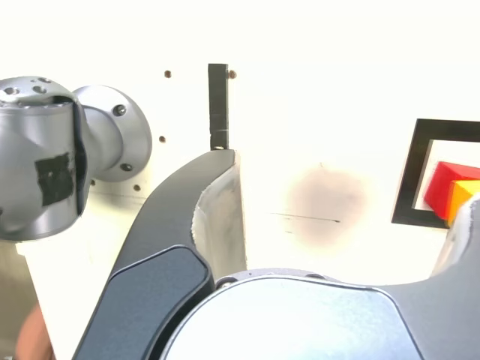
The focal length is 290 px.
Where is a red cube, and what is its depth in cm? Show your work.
Location: (447, 172)
Opposite edges: (430, 205), (463, 165)
Size in the image = √((463 - 430)² + (205 - 165)²) = 52 px
Real size ≈ 4.4 cm
Depth = focal length · real size / size in the image = 290 · 4.4 / 52 = 24.5 cm
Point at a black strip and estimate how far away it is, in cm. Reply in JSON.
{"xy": [429, 130], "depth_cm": 25.9}
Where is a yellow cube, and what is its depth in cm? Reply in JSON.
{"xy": [463, 187], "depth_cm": 22.4}
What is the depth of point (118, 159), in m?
0.302
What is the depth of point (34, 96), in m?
0.193
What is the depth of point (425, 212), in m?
0.287
